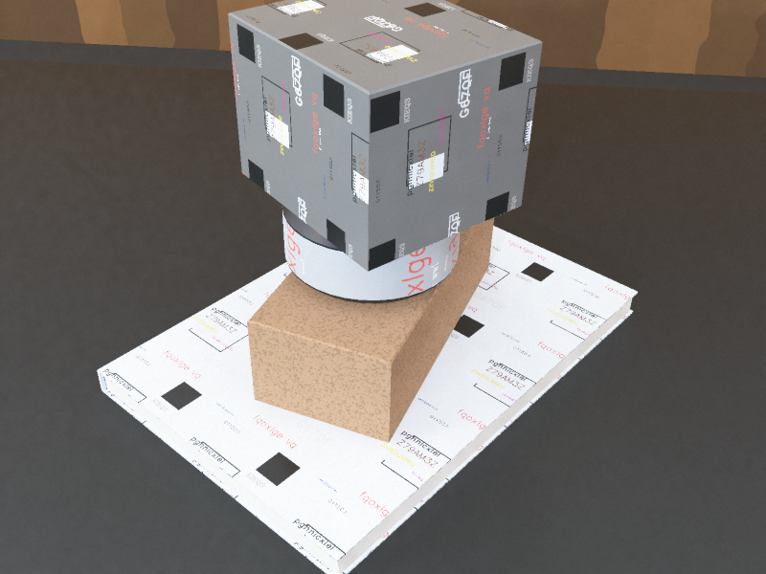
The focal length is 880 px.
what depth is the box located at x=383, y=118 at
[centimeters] 32.6
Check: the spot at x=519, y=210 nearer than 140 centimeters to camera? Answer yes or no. Yes.
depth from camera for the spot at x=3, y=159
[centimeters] 64.1
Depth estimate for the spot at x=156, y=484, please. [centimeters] 39.9
